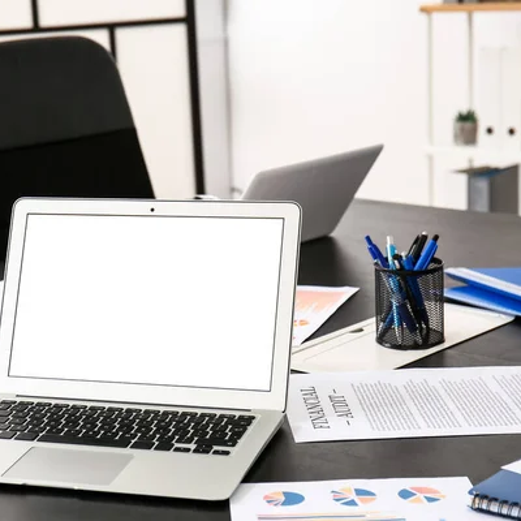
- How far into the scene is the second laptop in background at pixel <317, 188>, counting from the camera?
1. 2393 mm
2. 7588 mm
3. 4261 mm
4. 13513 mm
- 1
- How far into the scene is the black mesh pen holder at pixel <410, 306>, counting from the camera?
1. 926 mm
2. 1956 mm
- 2
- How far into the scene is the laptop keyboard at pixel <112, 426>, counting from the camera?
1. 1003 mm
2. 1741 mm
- 2
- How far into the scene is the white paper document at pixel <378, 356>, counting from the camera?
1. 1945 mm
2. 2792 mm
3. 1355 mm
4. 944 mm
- 1
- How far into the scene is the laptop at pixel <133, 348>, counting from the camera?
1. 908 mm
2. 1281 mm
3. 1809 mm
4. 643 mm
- 3
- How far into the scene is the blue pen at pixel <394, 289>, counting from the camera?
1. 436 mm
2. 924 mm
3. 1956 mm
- 3
